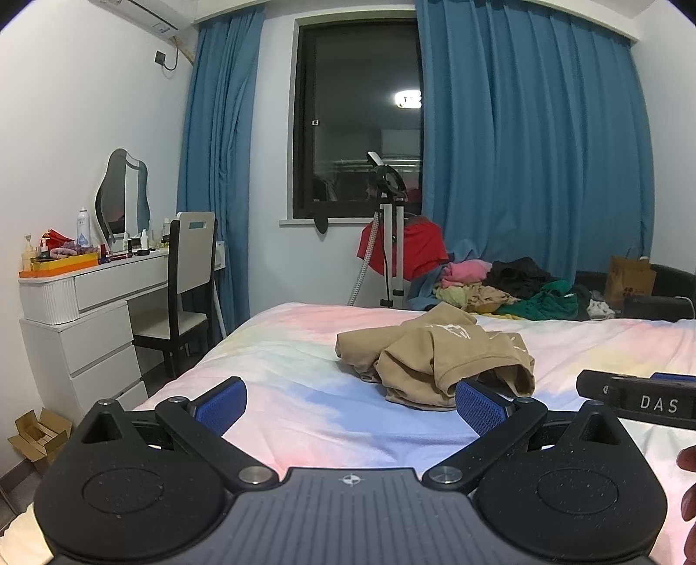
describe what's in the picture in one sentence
A bedroom seen past a black gripper, with a brown garment on a pastel bed, a pile of clothes behind it, blue curtains by a dark window, and a white vanity with a mirror on the left.
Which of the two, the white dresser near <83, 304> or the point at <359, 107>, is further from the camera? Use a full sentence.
As for the white dresser near <83, 304> and the point at <359, 107>, the farther away is the point at <359, 107>.
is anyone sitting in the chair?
no, it's empty
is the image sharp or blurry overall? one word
sharp
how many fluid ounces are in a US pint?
A US pint is 16 US fluid ounces.
